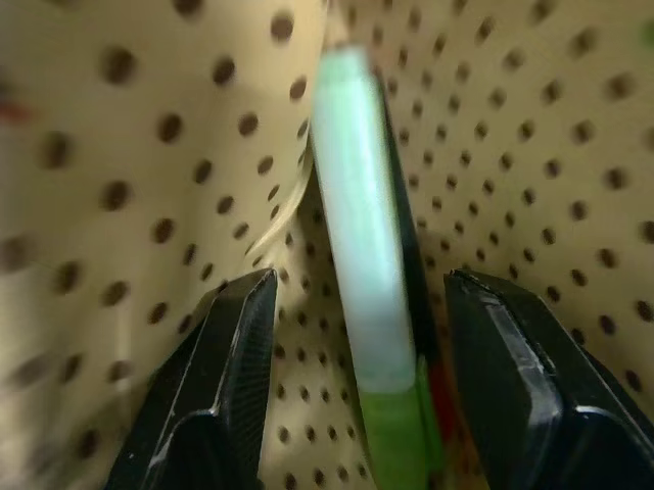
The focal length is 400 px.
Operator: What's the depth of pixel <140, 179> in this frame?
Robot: around 2.4 inches
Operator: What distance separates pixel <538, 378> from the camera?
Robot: around 2.4 inches
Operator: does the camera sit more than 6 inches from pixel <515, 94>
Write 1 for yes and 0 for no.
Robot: 0
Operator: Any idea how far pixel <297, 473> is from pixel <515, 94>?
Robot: around 4.3 inches
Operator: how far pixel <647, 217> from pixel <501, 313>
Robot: around 1.2 inches
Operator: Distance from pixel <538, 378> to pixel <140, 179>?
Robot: around 2.7 inches
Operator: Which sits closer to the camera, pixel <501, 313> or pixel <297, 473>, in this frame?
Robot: pixel <501, 313>
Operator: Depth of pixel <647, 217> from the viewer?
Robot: around 2.7 inches
